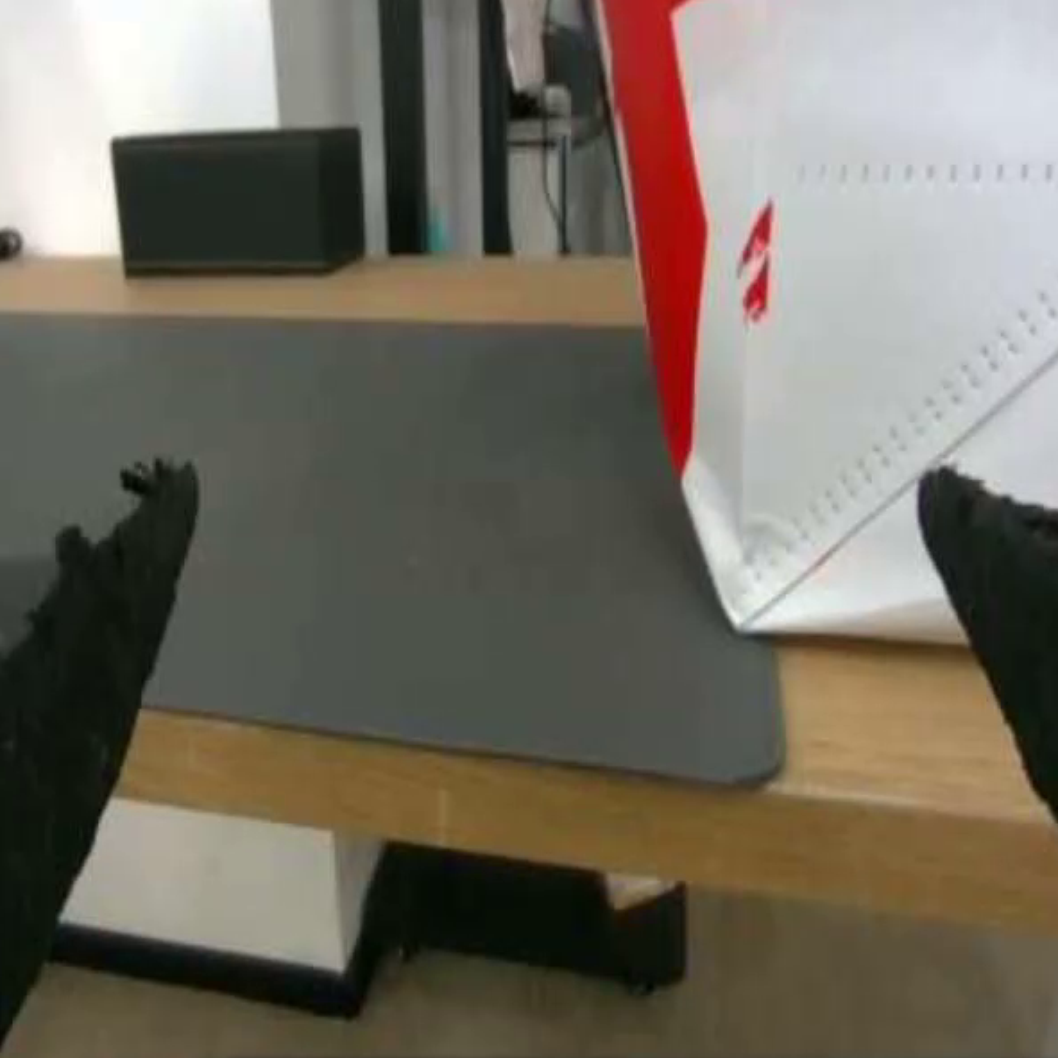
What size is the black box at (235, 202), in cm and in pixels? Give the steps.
Actual size ≈ 22.3 cm
Endpoints: (119, 206), (362, 198)
Size in the image = sqrt((362 - 119)^2 + (206 - 198)^2) = 243 px
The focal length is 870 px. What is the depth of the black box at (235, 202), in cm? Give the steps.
Depth = focal length * actual size / size in the image = 870 * 22.3 / 243 = 79.8 cm
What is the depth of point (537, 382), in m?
0.494
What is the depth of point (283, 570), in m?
0.309
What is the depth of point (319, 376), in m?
0.513
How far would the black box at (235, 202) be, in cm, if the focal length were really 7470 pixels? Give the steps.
Depth = focal length * actual size / size in the image = 7470 * 22.3 / 243 = 685.5 cm
